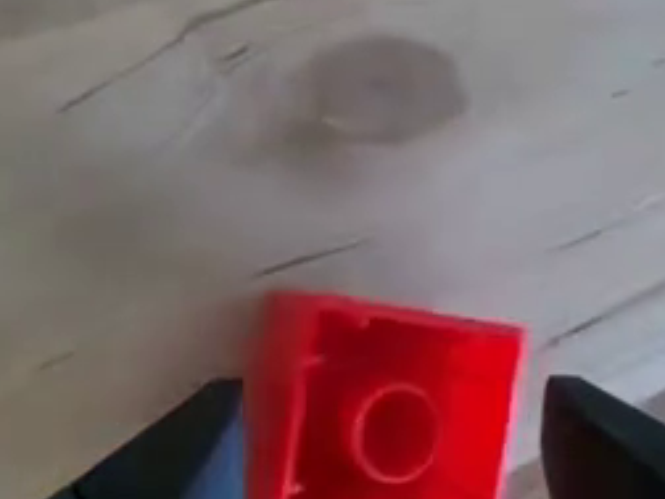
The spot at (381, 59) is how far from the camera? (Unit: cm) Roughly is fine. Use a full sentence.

The distance from the camera to the spot at (381, 59) is 14 cm.

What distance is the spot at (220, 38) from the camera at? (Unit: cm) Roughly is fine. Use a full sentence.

From the lens, the spot at (220, 38) is about 13 cm away.

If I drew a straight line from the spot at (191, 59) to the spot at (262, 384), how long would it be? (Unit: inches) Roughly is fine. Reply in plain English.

Straight-line distance, the spot at (191, 59) to the spot at (262, 384): 2 in.

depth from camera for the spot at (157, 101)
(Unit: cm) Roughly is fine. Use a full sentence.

The distance between the lens and the spot at (157, 101) is 12 cm.

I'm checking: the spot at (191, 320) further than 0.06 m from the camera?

yes

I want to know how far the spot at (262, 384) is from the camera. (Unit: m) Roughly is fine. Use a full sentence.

The spot at (262, 384) is at a depth of 0.13 m.

